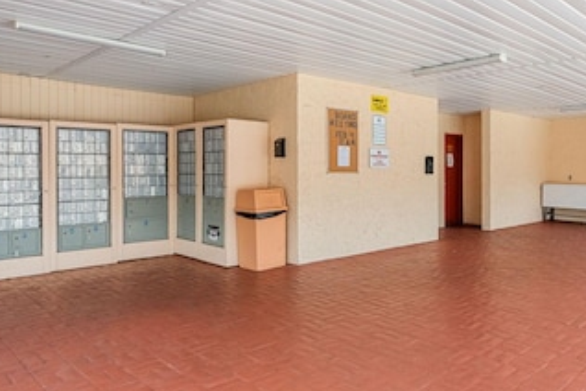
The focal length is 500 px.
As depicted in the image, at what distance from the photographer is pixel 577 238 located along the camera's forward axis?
8.40 meters

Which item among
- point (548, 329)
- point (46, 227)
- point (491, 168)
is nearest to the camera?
point (548, 329)

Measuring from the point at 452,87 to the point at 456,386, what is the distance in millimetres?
5344

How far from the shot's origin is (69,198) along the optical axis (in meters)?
7.10

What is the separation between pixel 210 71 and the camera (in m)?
6.54

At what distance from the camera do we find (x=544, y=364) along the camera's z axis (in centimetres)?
310

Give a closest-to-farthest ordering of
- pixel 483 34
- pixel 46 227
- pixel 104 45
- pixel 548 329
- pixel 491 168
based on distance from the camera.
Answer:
pixel 548 329
pixel 483 34
pixel 104 45
pixel 46 227
pixel 491 168

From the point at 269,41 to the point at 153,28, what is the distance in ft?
3.45

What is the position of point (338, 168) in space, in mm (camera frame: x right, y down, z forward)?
(679, -384, 7028)

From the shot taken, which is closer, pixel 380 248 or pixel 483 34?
pixel 483 34

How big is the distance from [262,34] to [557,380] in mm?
3796

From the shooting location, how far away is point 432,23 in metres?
4.21

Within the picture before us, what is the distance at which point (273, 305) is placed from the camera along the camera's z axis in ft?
16.2

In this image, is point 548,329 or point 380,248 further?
point 380,248

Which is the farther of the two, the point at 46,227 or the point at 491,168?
the point at 491,168

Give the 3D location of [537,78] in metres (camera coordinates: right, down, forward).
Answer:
(3.38, -1.62, 6.38)

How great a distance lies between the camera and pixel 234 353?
3722 mm

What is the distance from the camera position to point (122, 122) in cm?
774

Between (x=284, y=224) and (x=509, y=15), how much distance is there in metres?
3.98

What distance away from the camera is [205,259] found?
24.1 ft

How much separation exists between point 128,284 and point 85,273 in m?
1.00

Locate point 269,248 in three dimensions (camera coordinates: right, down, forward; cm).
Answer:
(-24, 66, 666)

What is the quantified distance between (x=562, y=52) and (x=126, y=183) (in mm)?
5926
